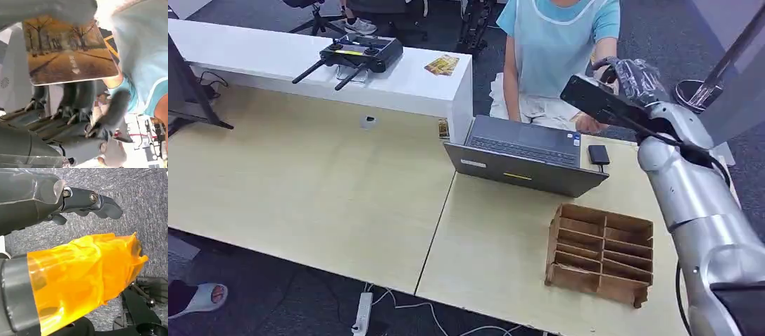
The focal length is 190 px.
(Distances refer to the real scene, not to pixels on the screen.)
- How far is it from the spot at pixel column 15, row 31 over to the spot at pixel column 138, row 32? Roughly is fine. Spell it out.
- one hundred nineteen centimetres
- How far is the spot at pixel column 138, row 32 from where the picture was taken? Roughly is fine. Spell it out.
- seventy-nine centimetres
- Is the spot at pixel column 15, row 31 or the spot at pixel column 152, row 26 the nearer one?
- the spot at pixel column 152, row 26
